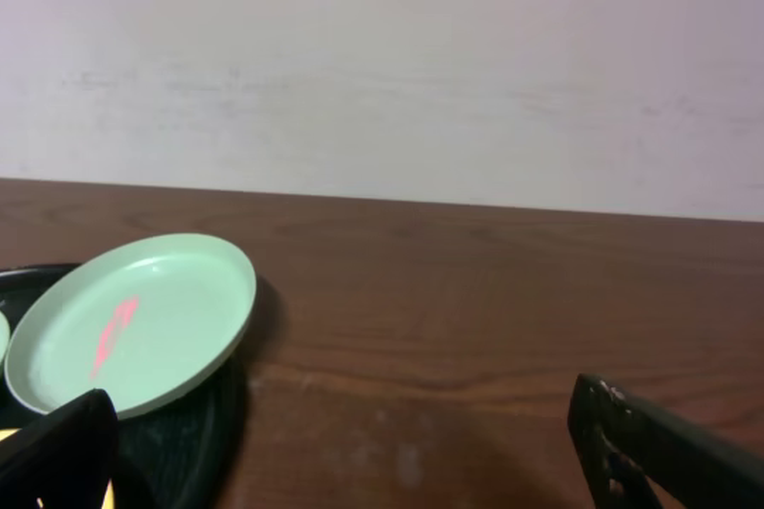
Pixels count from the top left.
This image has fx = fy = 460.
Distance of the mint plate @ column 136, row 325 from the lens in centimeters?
36.5
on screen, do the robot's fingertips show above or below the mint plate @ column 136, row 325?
below
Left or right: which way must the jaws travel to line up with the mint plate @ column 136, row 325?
left
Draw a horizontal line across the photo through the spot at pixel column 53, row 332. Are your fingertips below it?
yes
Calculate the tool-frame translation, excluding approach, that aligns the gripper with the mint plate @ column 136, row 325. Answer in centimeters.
15.6 to the left, 13.3 down
